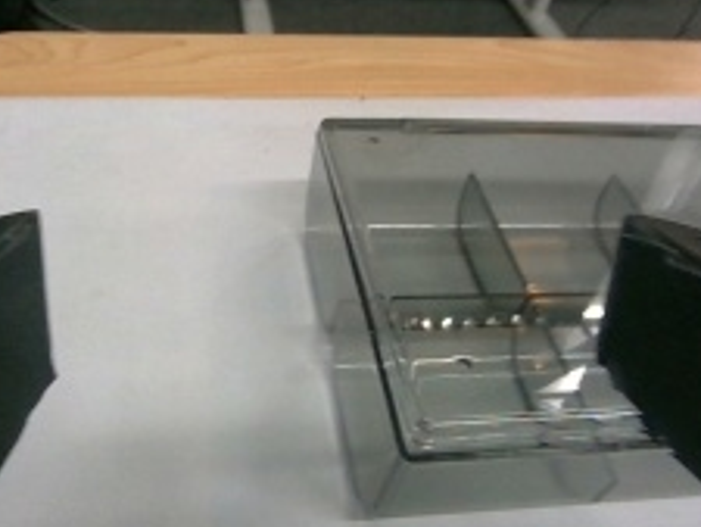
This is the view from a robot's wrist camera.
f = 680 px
<question>Report the depth value at point <297, 126>. Measure in millimeters. Leave out the unit.</question>
<answer>306</answer>
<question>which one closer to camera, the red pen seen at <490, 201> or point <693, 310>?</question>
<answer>not in this picture</answer>
<question>In this picture, how far from the camera is point <478, 169>, in millimeters? Leave out the unit.</question>
<answer>260</answer>
<question>Where in the image can you see the box?</question>
<answer><565, 319></answer>
